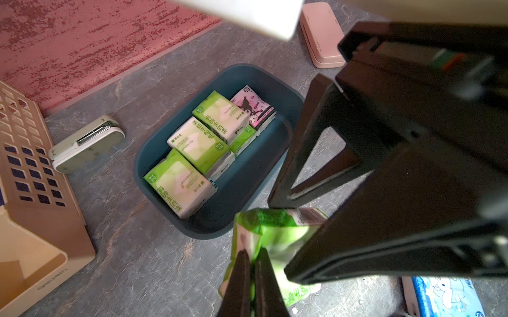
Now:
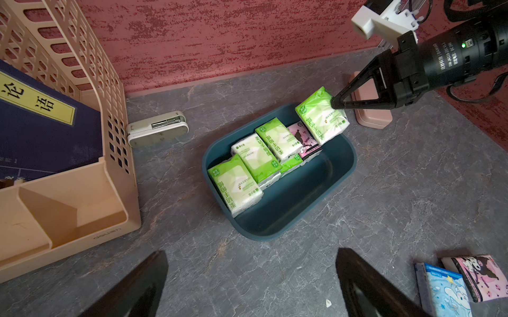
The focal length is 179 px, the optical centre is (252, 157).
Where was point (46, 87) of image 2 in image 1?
out of view
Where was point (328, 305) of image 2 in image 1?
hidden
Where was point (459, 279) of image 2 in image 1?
hidden
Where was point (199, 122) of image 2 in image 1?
[136, 120]
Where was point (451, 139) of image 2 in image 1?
hidden
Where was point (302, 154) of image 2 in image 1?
[254, 123]
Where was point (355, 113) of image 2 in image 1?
[310, 56]
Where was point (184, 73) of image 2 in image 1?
[106, 67]
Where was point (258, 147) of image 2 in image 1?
[198, 133]
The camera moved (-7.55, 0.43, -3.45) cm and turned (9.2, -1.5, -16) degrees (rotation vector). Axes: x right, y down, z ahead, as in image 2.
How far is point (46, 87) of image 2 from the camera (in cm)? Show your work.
Same point in image 1: out of view, so can't triangulate
Depth ≈ 24.5 cm
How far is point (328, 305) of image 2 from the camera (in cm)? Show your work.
Same point in image 1: hidden, so can't triangulate
Depth ≈ 25.3 cm
